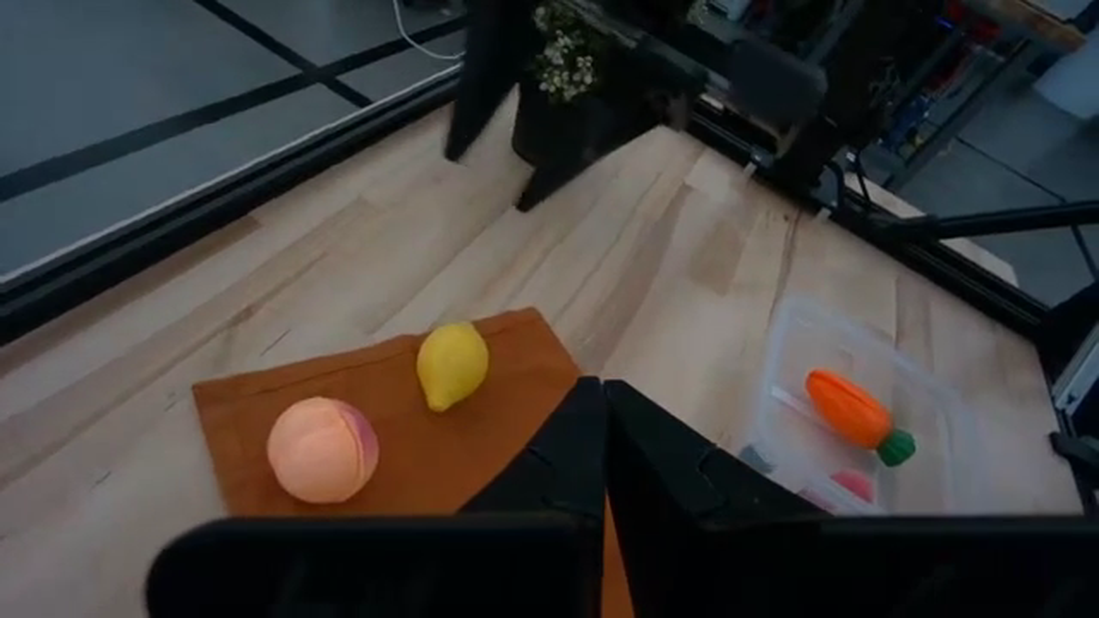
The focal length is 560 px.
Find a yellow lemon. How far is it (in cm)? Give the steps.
Location: (450, 364)
Edges: (417, 376), (489, 353)
Span in the image = sqrt((489 - 417)**2 + (376 - 353)**2) = 76 px
Real span ~ 4.6 cm
Distance from the camera = focal length * real span / span in the image = 560 * 4.6 / 76 = 33.9 cm
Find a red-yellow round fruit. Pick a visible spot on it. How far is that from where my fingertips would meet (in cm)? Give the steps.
Where the fingertips would meet: at (604, 411), depth ~ 11.0 cm
Red-yellow round fruit: at (321, 448), depth ~ 26.8 cm
Ahead = object depth - fingertip depth = 26.8 - 11.0 = 15.8 cm
Right of the fingertips ~ -12.2 cm
Down from the fingertips ~ 4.6 cm
Total distance = sqrt(ahead**2 + right**2 + down**2) = sqrt(15.8**2 + (-12.2)**2 + 4.6**2) = 20.5 cm
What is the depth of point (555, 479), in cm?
6.6
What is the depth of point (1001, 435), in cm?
54.3
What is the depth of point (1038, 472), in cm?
52.4
